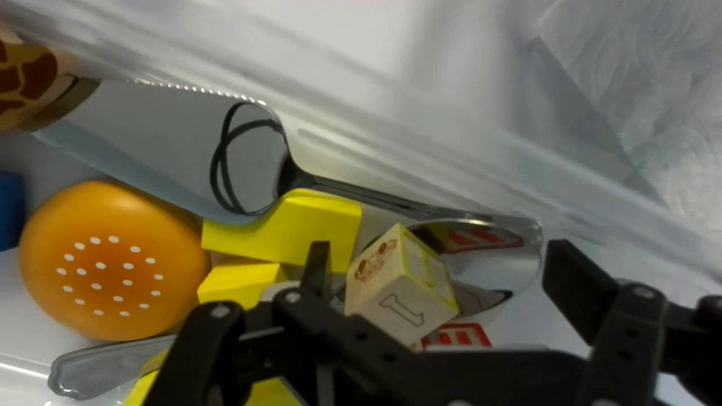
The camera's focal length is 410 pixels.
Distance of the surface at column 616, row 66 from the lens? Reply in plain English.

About 17.4 centimeters.

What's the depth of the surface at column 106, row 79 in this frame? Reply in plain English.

It's about 15.8 centimeters away.

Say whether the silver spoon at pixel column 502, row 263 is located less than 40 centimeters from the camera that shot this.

yep

